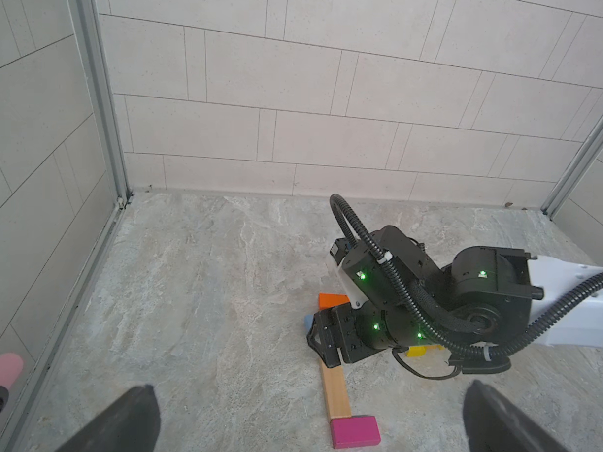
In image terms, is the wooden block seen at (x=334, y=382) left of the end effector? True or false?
False
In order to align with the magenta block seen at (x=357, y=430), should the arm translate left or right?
Right
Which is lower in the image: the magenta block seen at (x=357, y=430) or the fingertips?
The magenta block seen at (x=357, y=430)
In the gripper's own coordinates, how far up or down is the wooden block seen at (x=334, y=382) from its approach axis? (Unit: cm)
Down by 31.6 centimeters
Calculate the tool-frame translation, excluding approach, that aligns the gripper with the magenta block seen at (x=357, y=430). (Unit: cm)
Right by 5.6 centimeters; down by 33.0 centimeters
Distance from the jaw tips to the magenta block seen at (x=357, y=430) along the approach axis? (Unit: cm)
19.1 centimeters
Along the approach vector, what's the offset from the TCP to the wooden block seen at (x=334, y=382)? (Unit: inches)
9.6 inches
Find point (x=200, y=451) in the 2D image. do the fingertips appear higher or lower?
Higher
